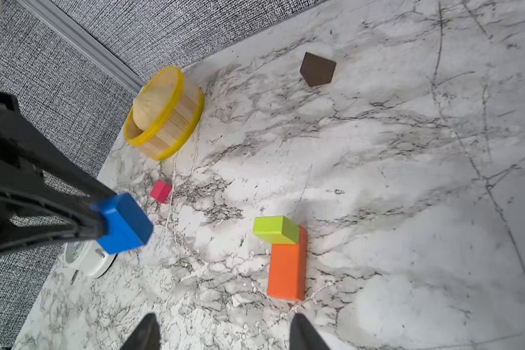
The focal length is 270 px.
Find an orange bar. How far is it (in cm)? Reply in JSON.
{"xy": [286, 265], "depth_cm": 23.8}
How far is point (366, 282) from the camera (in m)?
0.205
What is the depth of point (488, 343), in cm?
15.2
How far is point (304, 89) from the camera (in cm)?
34.3
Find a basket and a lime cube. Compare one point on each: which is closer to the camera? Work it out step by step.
Basket: at (173, 127), depth ≈ 46.5 cm
Lime cube: at (274, 229), depth ≈ 22.6 cm
Depths: 22.6 < 46.5
Answer: lime cube
